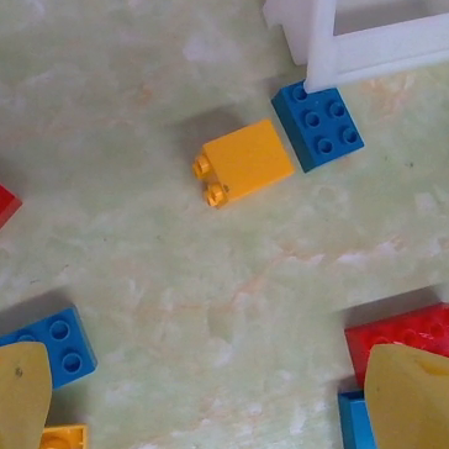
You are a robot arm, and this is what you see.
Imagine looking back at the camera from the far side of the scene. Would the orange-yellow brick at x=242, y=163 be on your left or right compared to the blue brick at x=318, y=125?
Right.
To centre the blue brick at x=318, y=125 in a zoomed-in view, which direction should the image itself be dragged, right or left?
Left.
